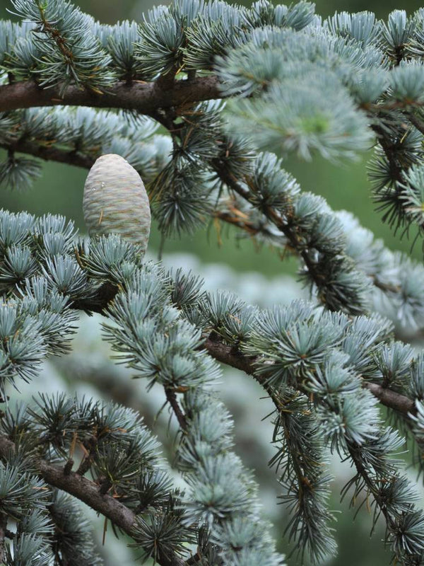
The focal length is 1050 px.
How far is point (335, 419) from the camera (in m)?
0.649
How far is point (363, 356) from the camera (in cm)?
72.2
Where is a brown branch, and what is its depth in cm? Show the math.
Position in the image: (250, 369)
Edges: (205, 348), (413, 405)
Size in the image = sqrt((413 - 205)**2 + (405 - 348)**2) = 216 px
True size ~ 15.0 cm
Distance from the camera = focal length * true size / size in the image = 1050 * 15.0 / 216 = 72.9 cm
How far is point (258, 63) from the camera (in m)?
0.660
